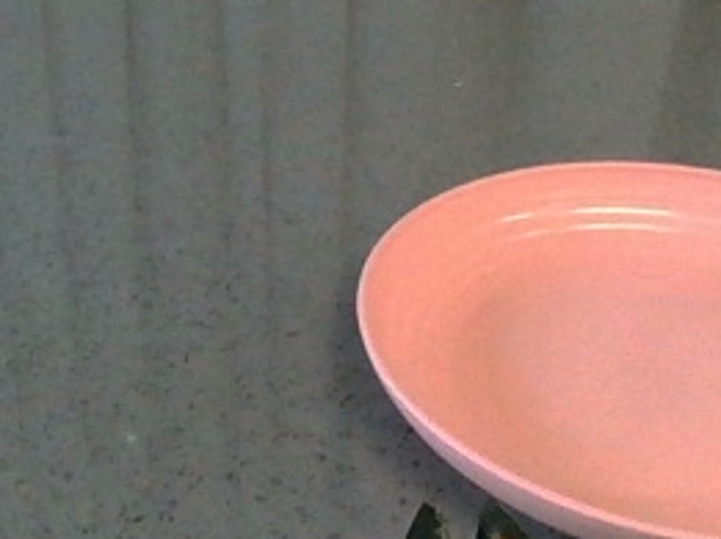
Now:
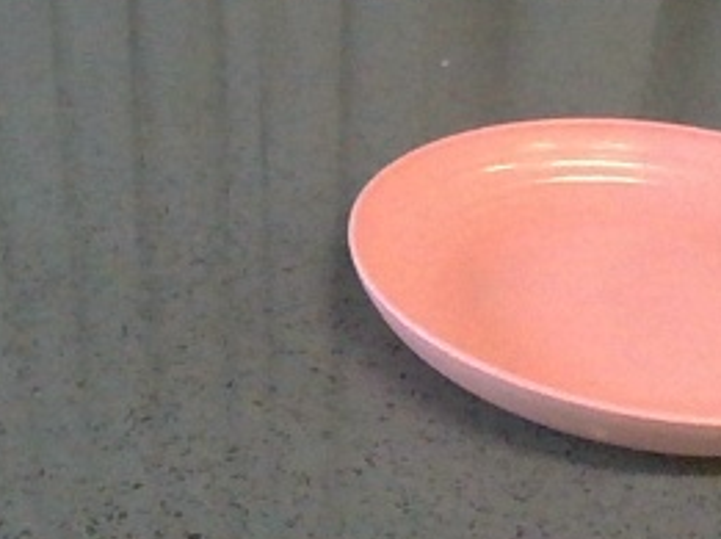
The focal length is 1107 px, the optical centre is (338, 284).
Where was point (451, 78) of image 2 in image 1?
[463, 102]
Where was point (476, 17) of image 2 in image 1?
[488, 30]
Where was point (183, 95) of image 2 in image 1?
[181, 122]
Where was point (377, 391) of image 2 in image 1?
[388, 484]
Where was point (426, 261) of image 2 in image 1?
[440, 328]
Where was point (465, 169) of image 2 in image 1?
[481, 220]
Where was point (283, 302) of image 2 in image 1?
[286, 374]
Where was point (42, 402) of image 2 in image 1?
[27, 497]
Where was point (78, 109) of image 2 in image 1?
[71, 139]
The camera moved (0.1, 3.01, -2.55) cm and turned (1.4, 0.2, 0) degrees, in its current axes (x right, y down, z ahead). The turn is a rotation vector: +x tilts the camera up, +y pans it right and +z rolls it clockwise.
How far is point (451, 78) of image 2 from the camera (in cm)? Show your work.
Same point in image 1: (463, 102)
Lens distortion: small
Corrected for the turn = (463, 102) rotated by (-1.4, -0.2, 0) degrees = (459, 130)
Parallax in y = 130 - 78 = 52 px
Pixels from centre = 130 - 284 = -154 px
Depth = (focal length · move down - pixels from centre · move ahead) / parallax = (1107 · 3.01 - (-154) · (-2.55)) / 52 = (3332.07 - 392.7) / 52 = 2939.37 / 52 = 56.5 cm
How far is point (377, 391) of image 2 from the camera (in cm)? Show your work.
Same point in image 1: (388, 484)
Lens distortion: small
Corrected for the turn = (388, 484) rotated by (-1.4, -0.2, 0) degrees = (384, 512)
Parallax in y = 512 - 391 = 121 px
Pixels from centre = 512 - 284 = 228 px
Depth = (focal length · move down - pixels from centre · move ahead) / parallax = (1107 · 3.01 - 228 · (-2.55)) / 121 = (3332.07 - (-581.4)) / 121 = 3913.47 / 121 = 32.3 cm
